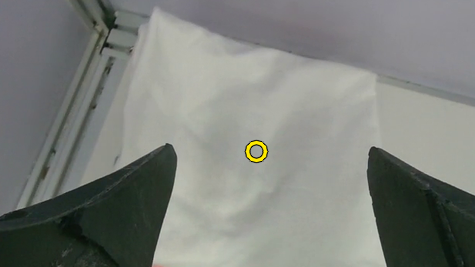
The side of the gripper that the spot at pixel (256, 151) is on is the left.
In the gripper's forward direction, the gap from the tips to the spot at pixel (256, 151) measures 86 mm.
